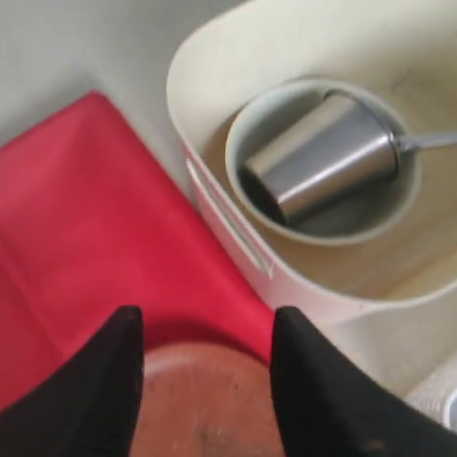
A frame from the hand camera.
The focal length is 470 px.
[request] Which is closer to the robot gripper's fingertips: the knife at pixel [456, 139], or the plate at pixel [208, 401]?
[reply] The plate
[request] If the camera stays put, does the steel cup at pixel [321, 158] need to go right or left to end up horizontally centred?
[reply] Left
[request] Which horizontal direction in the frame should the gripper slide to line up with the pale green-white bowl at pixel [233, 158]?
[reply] Right
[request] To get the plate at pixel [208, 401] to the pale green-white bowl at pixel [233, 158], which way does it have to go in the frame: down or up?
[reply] Up
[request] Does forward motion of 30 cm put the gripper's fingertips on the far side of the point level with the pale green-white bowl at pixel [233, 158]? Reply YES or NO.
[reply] YES
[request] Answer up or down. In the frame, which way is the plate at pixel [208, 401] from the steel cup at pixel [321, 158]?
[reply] Down
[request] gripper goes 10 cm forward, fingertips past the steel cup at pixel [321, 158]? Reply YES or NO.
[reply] NO
